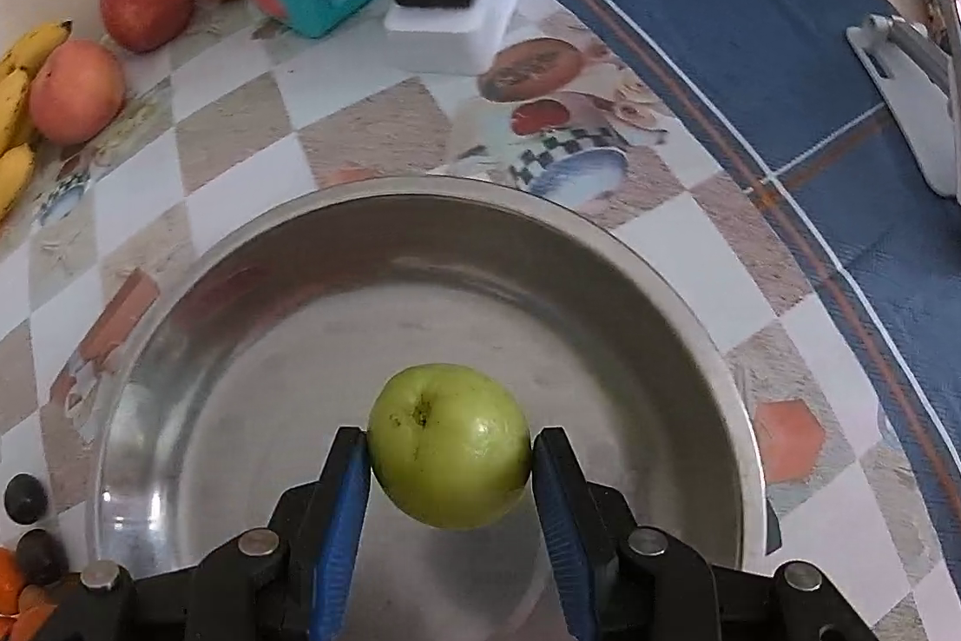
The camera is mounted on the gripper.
Query: Width across the green apple near (450, 446), please. Answer in a sentence.
Result: Width-wise, the green apple near (450, 446) comes in at 3.6 centimeters.
Query: Please report the distance between the lens and the green apple near (450, 446). Answer in a sentence.
Result: From where the picture was taken, the green apple near (450, 446) is about 10.6 centimeters away.
Query: How much distance separates the camera from the bowl near (608, 390)? Answer in a sentence.
Result: From where the picture was taken, the bowl near (608, 390) is about 16.8 centimeters away.
